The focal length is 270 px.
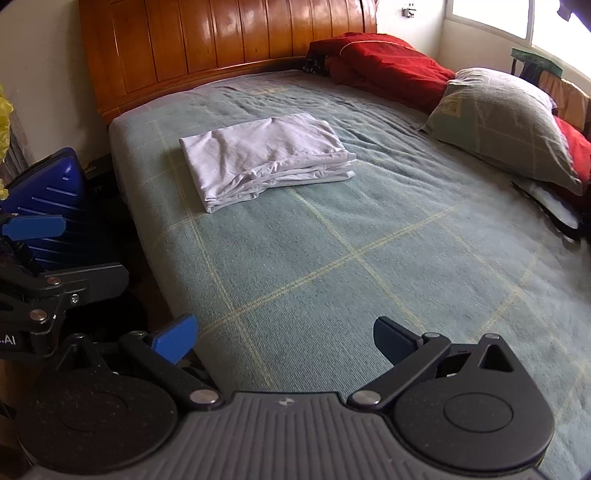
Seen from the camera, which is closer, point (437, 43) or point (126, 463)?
point (126, 463)

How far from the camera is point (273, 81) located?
90.0 cm

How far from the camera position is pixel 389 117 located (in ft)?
2.08

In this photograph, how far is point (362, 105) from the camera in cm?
70.0

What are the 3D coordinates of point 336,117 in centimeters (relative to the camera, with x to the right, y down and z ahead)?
(12.2, -33.3, 60.6)

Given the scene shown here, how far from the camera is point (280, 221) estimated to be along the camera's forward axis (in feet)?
1.10

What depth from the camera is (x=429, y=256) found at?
302 mm

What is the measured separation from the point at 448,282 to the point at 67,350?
33.0 centimetres

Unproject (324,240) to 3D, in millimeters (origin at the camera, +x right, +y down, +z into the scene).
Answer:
(44, -15, 315)

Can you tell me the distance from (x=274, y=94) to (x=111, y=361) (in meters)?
0.86

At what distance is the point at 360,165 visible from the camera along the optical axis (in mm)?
439

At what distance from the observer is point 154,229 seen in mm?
356

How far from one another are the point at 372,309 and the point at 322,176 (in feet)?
0.71

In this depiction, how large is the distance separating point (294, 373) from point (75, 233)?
76.9 cm

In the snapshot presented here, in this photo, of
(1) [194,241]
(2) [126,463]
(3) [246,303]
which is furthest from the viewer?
(1) [194,241]

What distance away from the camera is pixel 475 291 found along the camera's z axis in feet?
0.86

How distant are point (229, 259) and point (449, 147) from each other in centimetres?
57.4

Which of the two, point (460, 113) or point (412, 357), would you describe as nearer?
point (412, 357)

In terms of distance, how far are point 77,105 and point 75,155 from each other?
1.130 ft

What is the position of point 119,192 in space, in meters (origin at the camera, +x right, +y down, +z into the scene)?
(-0.600, -0.223, 0.846)

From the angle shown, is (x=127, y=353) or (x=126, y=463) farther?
(x=127, y=353)

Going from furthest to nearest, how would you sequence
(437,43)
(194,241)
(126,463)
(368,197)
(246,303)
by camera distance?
(437,43) → (368,197) → (194,241) → (246,303) → (126,463)

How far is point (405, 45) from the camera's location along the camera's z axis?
86.7 cm
